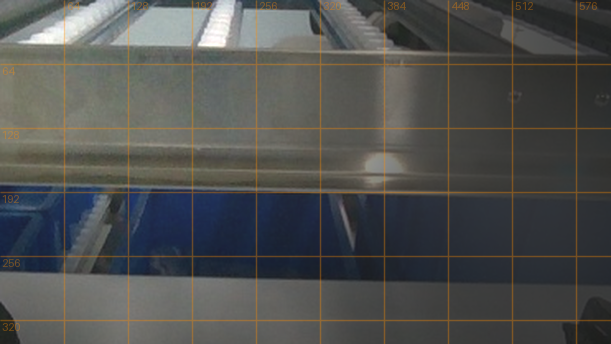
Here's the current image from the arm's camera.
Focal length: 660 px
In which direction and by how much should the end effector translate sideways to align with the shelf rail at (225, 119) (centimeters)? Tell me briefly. Close to 1.6 centimetres to the left.
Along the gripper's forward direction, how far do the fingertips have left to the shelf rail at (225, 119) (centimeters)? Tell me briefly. Around 32.6 centimetres to go.
